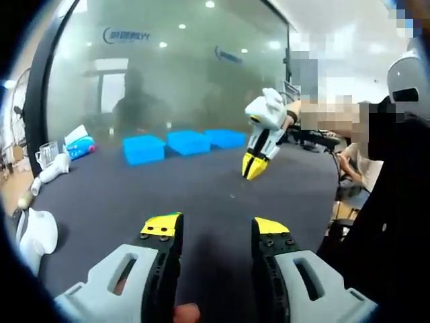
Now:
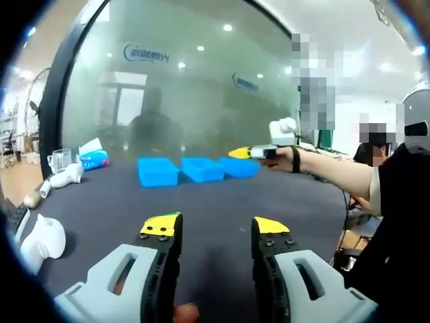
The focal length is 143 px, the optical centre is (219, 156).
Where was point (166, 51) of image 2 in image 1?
[146, 31]
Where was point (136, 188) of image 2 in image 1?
[124, 168]
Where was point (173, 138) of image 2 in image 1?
[158, 115]
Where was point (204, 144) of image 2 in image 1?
[190, 119]
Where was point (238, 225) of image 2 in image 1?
[228, 193]
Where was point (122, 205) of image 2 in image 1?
[111, 186]
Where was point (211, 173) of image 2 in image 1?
[197, 145]
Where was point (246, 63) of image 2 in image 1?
[229, 38]
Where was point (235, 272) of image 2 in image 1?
[228, 241]
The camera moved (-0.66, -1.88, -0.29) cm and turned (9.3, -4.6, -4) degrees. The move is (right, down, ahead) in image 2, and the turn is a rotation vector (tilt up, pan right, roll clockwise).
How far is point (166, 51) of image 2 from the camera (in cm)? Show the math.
Same point in image 1: (146, 31)
Lens distortion: too large to triangulate
Estimated depth ≈ 52.9 cm
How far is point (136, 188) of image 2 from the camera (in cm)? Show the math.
Same point in image 1: (124, 168)
Lens distortion: too large to triangulate
Estimated depth ≈ 34.9 cm
